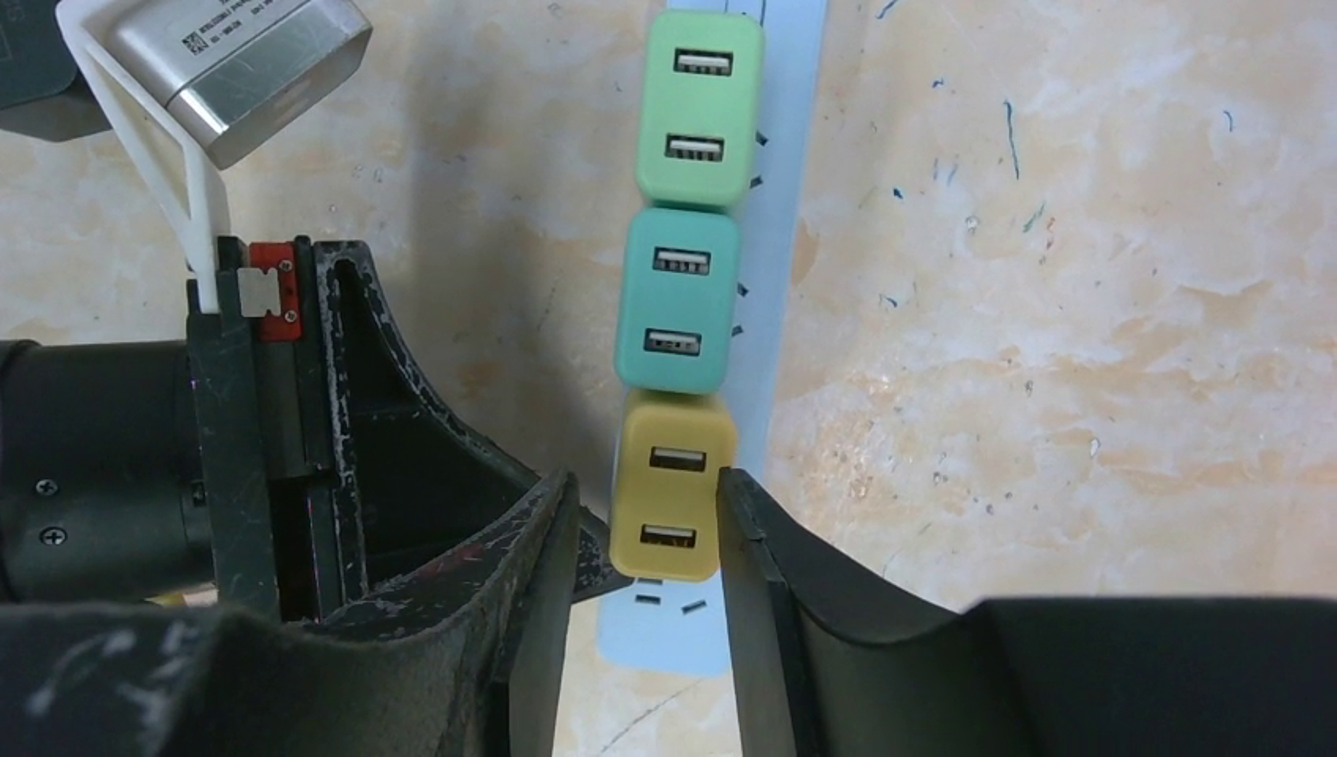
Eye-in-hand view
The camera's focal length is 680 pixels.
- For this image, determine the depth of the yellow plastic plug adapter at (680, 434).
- 6.0 inches.
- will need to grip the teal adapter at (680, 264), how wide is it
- Something like 1.0 inches.
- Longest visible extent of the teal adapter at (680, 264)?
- Around 1.5 inches long.
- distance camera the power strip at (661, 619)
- About 8.2 inches.
